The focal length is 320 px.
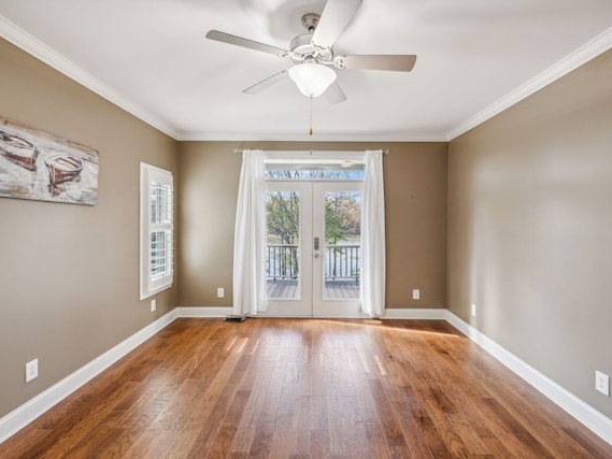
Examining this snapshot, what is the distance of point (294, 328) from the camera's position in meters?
4.17

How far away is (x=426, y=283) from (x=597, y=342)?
2.43m

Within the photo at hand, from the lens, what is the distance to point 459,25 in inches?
76.3

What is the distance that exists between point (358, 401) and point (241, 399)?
0.91 metres

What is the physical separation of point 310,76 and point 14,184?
1995 mm

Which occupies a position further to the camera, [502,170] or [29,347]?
[502,170]

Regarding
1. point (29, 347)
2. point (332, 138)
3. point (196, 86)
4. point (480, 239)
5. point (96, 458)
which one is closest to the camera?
point (96, 458)

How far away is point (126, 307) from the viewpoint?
336 cm

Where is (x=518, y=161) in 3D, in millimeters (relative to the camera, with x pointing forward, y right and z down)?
(2918, 1974, -628)

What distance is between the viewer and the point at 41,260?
2323mm

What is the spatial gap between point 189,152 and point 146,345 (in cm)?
259

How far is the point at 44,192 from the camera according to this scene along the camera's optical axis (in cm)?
232

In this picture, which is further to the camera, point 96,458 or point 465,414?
point 465,414

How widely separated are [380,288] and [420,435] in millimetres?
2459

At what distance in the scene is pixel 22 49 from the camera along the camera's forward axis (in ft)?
7.09

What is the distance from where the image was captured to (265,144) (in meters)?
4.57

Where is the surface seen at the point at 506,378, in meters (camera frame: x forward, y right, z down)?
(2.79, 1.77, 1.32)

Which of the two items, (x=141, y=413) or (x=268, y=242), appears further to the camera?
(x=268, y=242)

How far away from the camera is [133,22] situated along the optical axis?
1978mm

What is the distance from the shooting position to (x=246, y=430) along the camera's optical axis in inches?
84.0

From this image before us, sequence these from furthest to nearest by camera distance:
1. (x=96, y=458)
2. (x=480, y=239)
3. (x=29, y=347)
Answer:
(x=480, y=239) > (x=29, y=347) > (x=96, y=458)

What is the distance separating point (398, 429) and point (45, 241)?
9.20 ft

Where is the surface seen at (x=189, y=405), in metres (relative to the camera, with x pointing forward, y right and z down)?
(2.42, -0.87, 1.32)
